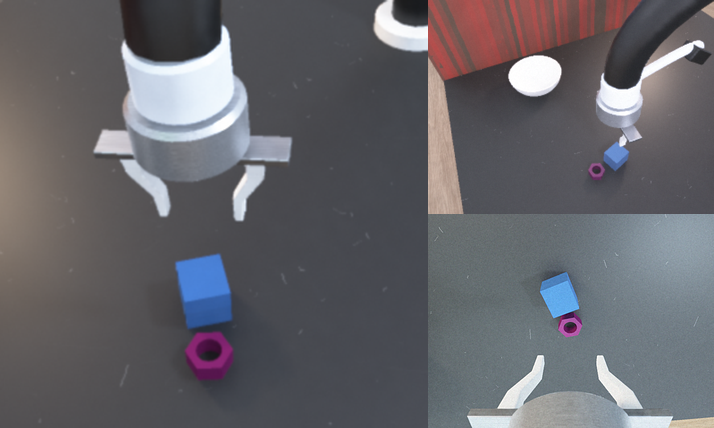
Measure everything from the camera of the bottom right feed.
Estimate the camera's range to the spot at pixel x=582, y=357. approximately 0.348 m
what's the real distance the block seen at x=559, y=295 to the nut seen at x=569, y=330 approximately 0.078 m
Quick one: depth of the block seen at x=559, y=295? approximately 0.247 m
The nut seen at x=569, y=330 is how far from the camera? approximately 0.308 m
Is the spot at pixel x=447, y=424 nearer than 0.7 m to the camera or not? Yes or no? yes
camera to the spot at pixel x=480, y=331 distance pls approximately 0.310 m
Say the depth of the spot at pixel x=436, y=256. approximately 0.250 m
